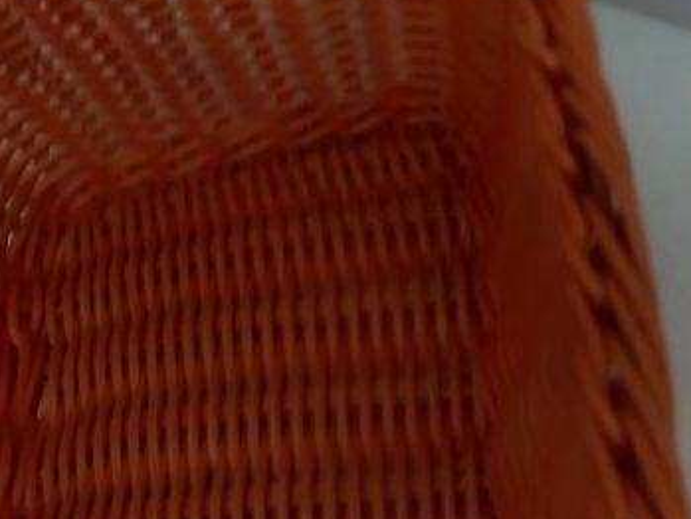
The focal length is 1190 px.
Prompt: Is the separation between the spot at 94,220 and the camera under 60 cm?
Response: Yes

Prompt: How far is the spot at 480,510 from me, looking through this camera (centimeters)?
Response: 29.0

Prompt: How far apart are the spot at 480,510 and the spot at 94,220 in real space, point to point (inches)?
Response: 6.0

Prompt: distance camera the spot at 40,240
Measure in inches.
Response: 14.4

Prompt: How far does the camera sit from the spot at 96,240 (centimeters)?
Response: 36.6

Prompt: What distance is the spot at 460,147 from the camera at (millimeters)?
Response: 334

